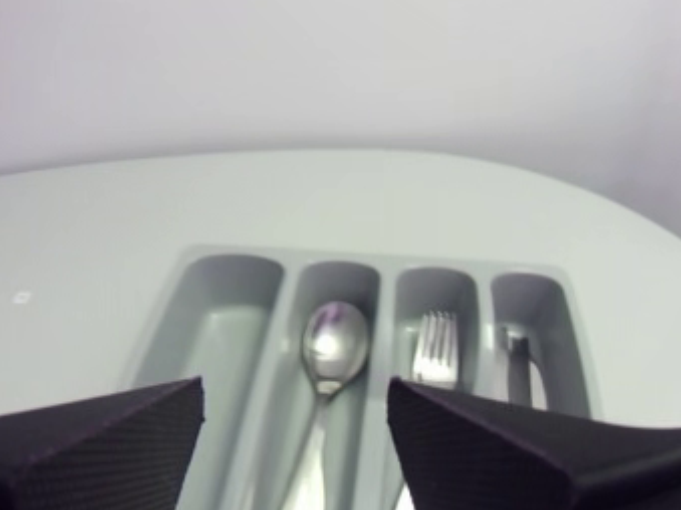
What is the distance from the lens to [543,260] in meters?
0.396

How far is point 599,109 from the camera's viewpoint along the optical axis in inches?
20.35

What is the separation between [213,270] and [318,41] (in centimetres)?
31.2

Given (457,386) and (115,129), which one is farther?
(115,129)

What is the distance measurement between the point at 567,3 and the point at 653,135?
0.239 metres

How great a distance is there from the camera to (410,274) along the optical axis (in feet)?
1.015

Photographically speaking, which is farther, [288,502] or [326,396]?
[326,396]

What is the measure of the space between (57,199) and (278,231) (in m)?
0.317

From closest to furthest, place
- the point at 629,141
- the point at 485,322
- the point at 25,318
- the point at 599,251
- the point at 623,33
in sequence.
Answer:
the point at 485,322 → the point at 25,318 → the point at 599,251 → the point at 623,33 → the point at 629,141

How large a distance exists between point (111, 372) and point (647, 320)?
17.80 inches

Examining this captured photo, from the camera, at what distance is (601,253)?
401 mm

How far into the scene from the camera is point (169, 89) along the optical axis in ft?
1.723

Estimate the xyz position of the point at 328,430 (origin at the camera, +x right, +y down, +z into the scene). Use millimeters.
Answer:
(-6, 112, 276)

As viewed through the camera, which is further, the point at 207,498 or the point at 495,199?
the point at 495,199

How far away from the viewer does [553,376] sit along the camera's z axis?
0.907 ft

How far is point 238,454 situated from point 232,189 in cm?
34.0

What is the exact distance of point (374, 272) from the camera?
30.9 centimetres

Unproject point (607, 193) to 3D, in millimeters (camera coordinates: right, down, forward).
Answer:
(403, -94, 600)

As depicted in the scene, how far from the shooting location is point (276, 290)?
330 mm

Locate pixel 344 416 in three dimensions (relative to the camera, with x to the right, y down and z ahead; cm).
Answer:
(0.4, 10.4, 28.3)

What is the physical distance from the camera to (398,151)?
1.804ft

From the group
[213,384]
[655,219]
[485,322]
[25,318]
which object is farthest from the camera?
[655,219]

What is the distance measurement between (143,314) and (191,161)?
0.850 ft
